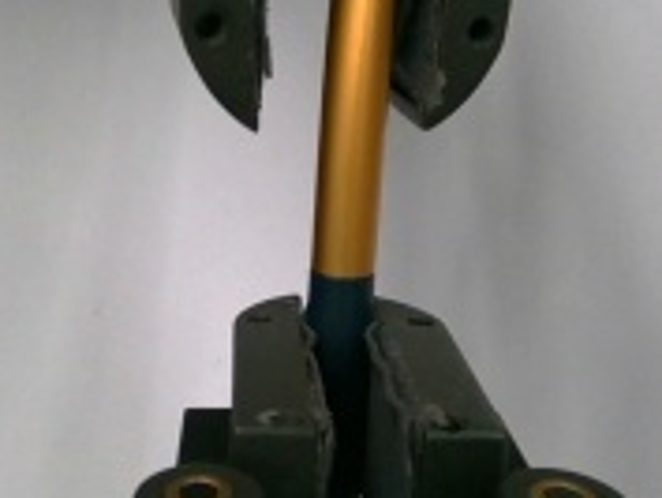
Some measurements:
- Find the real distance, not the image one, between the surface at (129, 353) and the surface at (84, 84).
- 7.9 centimetres
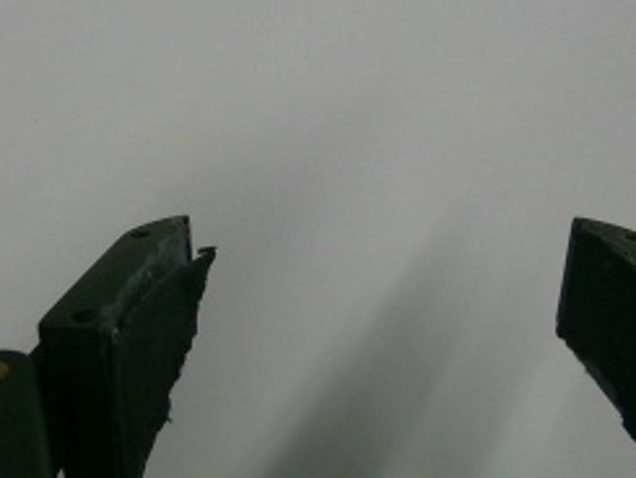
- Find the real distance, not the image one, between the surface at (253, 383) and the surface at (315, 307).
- 2.6 centimetres
